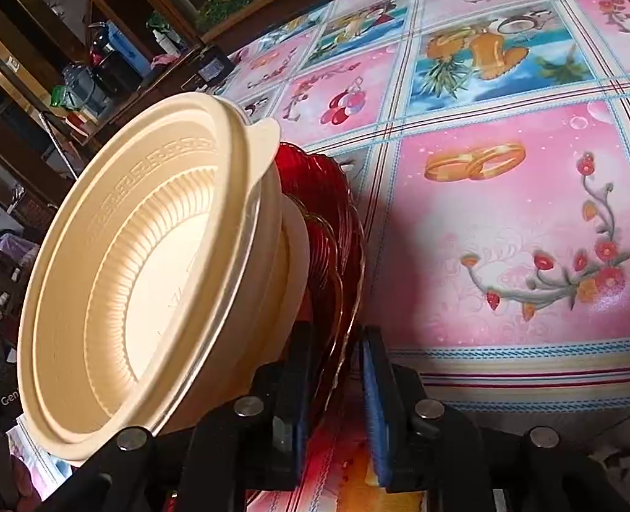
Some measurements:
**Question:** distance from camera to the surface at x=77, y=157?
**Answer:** Around 77.2 in.

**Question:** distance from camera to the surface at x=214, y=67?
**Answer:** Around 21.5 in.

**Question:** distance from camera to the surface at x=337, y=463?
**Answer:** Around 5.2 in.

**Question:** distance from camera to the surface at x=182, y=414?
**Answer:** Around 3.6 in.

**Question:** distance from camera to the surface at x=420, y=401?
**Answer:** Around 3.2 in.

